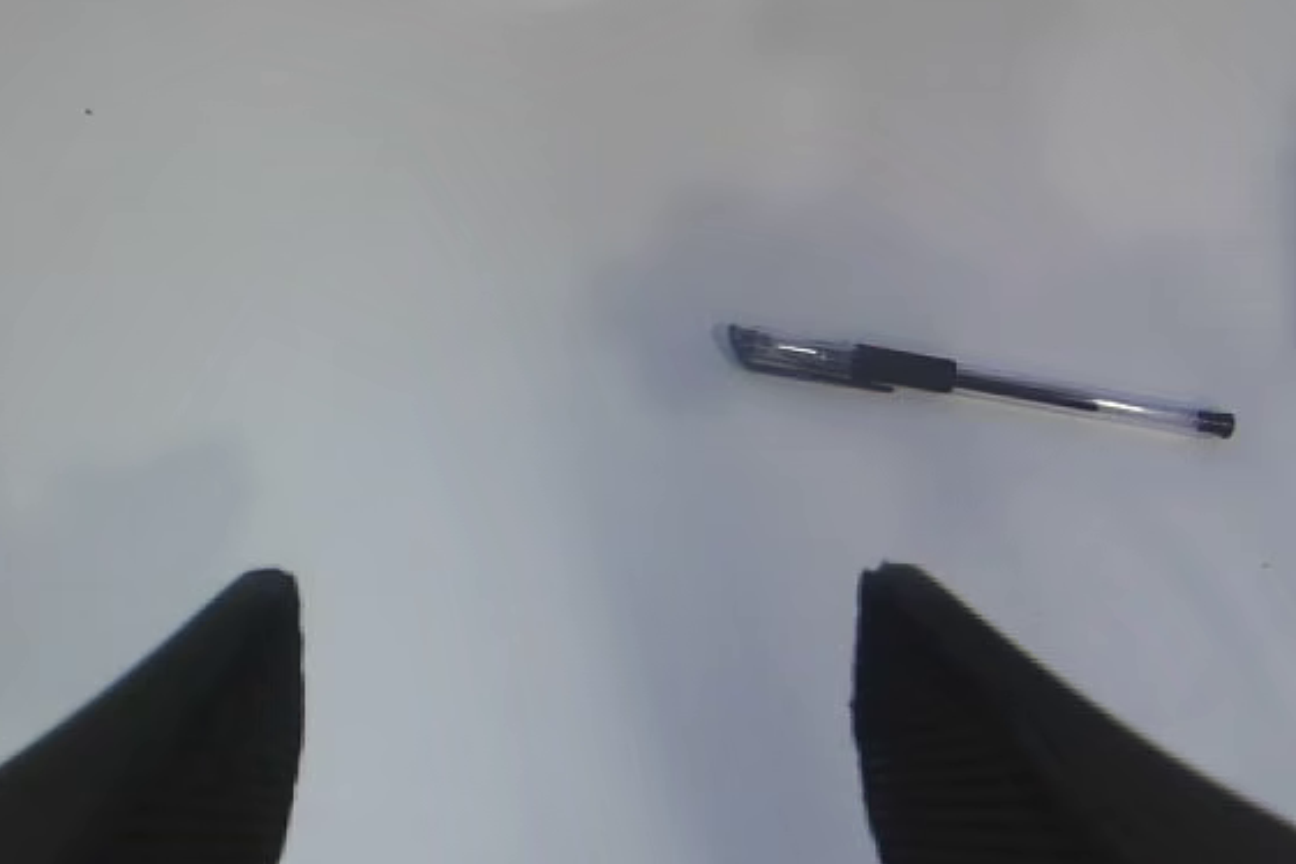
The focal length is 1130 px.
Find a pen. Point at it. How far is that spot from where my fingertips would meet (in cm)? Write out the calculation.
Where the fingertips would meet: at (579, 647), depth ~ 12.0 cm
Pen: at (842, 363), depth ~ 34.0 cm
Forward = object depth - fingertip depth = 34.0 - 12.0 = 22.0 cm
Right of the fingertips ~ 8.3 cm
Down from the fingertips ~ -2.7 cm
Distance = sqrt(forward**2 + right**2 + down**2) = sqrt(22.0**2 + 8.3**2 + (-2.7)**2) = 23.7 cm
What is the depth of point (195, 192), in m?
0.36
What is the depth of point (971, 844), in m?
0.09
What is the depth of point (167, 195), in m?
0.36
